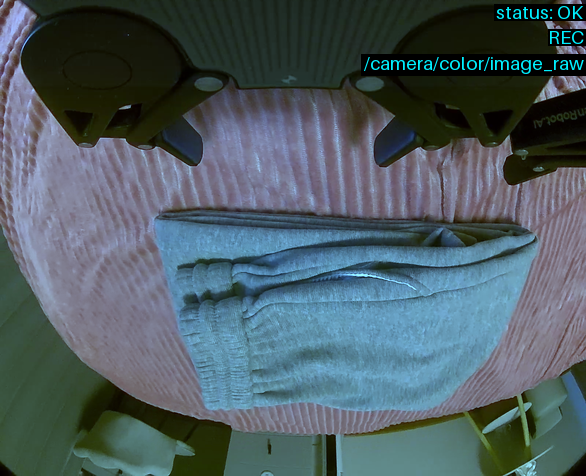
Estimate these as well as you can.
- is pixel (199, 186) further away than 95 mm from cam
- yes
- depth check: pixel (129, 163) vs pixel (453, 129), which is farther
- pixel (129, 163)
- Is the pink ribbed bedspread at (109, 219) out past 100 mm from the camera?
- yes
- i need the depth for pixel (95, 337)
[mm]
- 350 mm
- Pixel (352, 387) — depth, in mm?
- 266 mm
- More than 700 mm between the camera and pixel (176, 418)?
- yes
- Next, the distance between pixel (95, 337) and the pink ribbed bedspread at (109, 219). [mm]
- 263 mm
